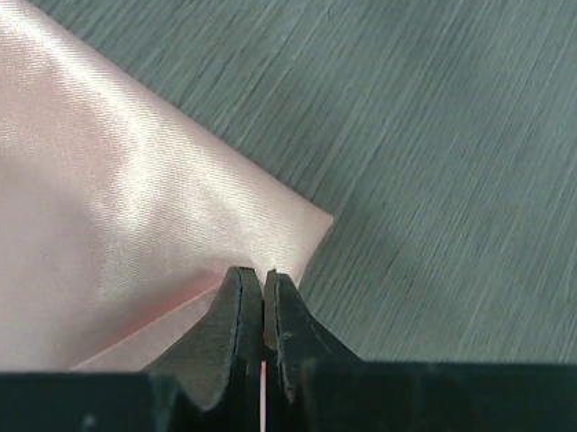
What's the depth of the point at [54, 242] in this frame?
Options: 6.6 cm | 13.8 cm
13.8 cm
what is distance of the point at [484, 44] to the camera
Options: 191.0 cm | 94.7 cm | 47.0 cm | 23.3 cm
23.3 cm
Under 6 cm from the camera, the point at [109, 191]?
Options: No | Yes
No
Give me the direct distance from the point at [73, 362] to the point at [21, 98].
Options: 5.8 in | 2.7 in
2.7 in
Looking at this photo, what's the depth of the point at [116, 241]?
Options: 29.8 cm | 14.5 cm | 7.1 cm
14.5 cm
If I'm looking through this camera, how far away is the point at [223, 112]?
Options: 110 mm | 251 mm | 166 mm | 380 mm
166 mm
